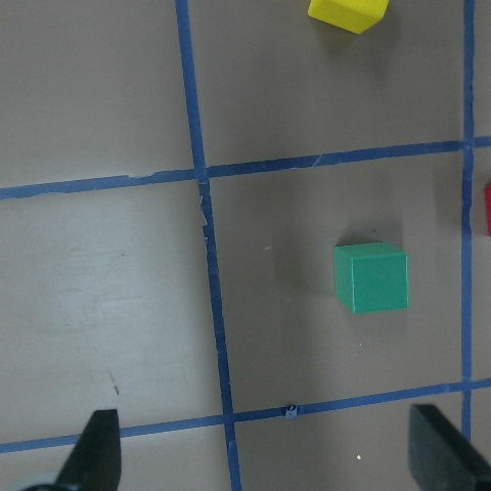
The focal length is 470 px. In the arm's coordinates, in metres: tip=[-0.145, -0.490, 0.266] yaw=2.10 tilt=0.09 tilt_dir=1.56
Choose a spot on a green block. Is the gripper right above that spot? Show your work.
Green block: pixel (371, 283)
Spot straight below the gripper: (216, 262)
Error right in the image ≈ 0.128 m
Error up in the image ≈ -0.013 m
Image right, in the arm's axes = (cos(yaw), sin(yaw)) = (cos(2.10), sin(2.10)) = (-0.505, 0.863)
Image up, in the arm's axes = (-sin(yaw), cos(yaw)) = (-0.863, -0.505)
Move = error right × image right + error up × image up = 0.128 × (-0.505, 0.863) + (-0.013) × (-0.863, -0.505) = (-0.053, 0.117) m
Target = tip + move = (-0.145, -0.490) + (-0.053, 0.117) = (-0.198, -0.373) m
Distance to move = √((-0.053)² + 0.117²) = 0.128 m
Lined up (within 0.02 m)? 0.128 ≥ 0.02, so no
